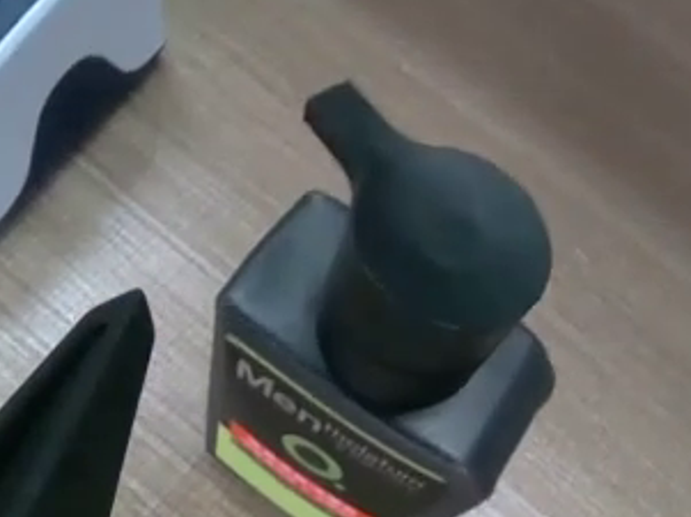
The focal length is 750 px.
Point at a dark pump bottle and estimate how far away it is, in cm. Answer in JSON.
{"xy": [382, 373], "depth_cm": 13.3}
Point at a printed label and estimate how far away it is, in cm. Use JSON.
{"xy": [336, 479], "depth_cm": 17.9}
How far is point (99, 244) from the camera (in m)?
0.23
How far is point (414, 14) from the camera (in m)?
0.30
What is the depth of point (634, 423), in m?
0.26
